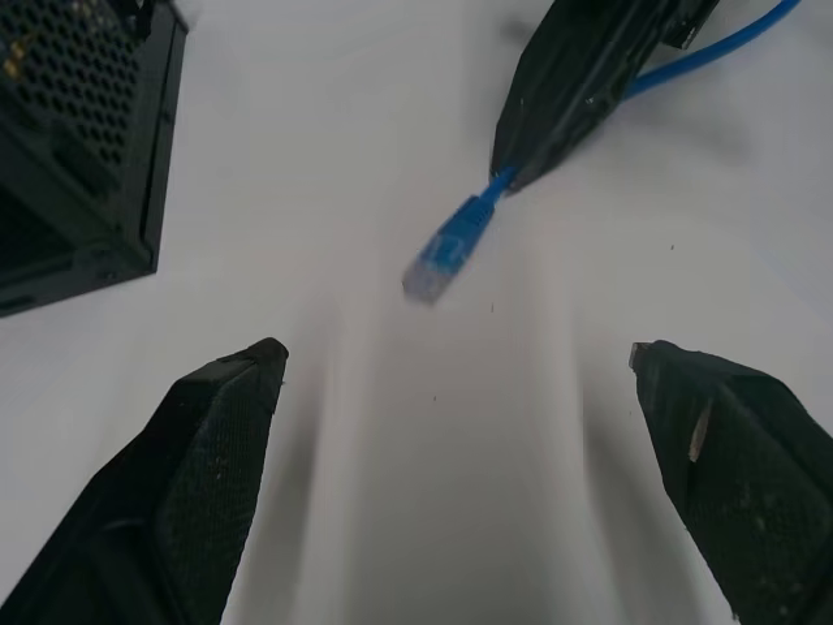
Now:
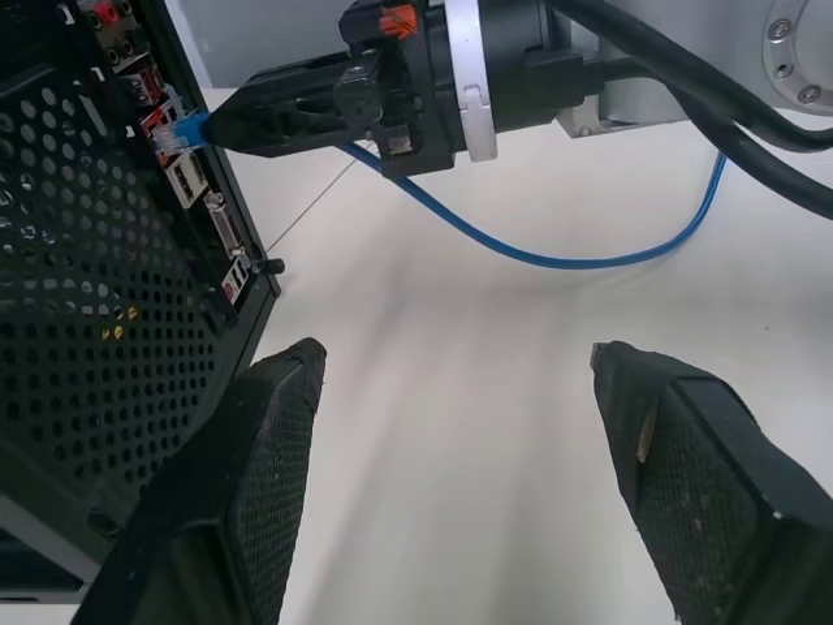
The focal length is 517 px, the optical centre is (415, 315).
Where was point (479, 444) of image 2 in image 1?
[427, 85]
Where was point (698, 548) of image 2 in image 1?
on the gripper
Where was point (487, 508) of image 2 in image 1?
[448, 126]
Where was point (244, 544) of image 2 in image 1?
on the gripper
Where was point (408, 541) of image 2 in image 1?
[378, 172]
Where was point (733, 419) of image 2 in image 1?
on the gripper
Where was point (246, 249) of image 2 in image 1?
out of view
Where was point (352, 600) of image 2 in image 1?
[337, 227]
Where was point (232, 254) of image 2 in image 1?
out of view
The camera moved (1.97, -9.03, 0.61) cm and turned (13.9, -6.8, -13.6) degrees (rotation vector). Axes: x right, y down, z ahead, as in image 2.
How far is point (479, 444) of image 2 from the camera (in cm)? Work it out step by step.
Match in image 1: (427, 85)
Lens distortion: small
With the camera's turn undone = (427, 85) rotated by (-13.9, 6.8, 13.6) degrees = (522, 235)
Parallax in y = 235 - 444 = -209 px
Pixels from centre = 235 - 315 = -80 px
Depth = (focal length × move down - pixels from centre × move ahead) / parallax = (517 × (-9.03) - (-80) × 0.61) / (-209) = (-4668.51 - (-48.8)) / (-209) = -4619.71 / (-209) = 22.1 cm
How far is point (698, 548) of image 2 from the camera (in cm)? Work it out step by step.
Match in image 1: it moves with the camera, so can't triangulate
Estimated depth ≈ 6.7 cm
